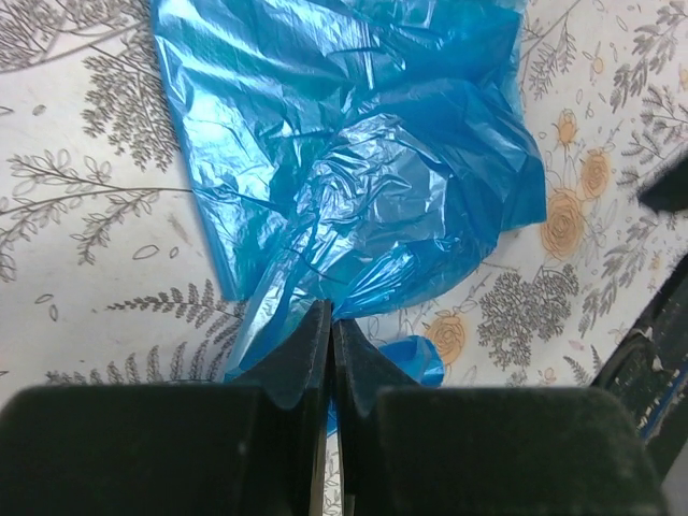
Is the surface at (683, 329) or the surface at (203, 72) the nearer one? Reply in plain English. The surface at (203, 72) is in front.
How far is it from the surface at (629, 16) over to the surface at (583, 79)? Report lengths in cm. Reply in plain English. About 6.0 cm, straight-line.
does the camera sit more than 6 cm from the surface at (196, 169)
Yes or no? yes
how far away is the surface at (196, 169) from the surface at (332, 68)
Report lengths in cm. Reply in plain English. Around 6.6 cm.
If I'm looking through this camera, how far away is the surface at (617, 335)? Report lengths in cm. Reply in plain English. 28.7 cm from the camera.
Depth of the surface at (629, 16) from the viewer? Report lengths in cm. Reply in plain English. It's 25.9 cm away.
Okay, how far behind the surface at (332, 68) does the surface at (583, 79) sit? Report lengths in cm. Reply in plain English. About 8.1 cm further away.
